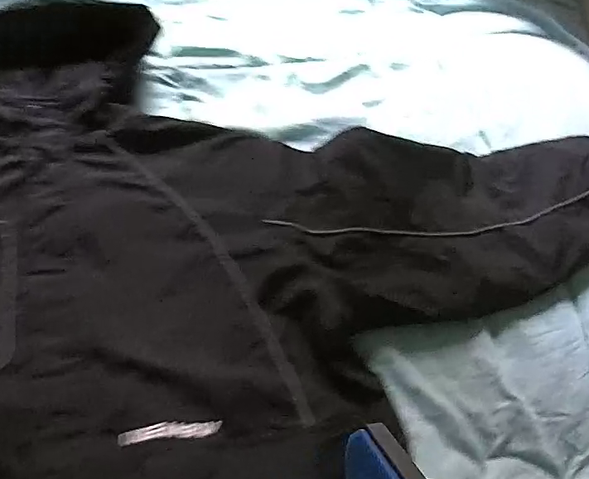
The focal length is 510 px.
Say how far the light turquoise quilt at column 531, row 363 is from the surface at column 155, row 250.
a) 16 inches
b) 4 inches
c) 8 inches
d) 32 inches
a)

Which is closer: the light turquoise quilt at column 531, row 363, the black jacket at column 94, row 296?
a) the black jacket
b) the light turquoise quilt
a)

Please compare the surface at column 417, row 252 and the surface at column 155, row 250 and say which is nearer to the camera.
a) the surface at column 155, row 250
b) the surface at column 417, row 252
a)

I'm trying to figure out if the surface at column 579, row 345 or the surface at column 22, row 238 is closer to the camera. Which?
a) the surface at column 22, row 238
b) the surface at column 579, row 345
a)

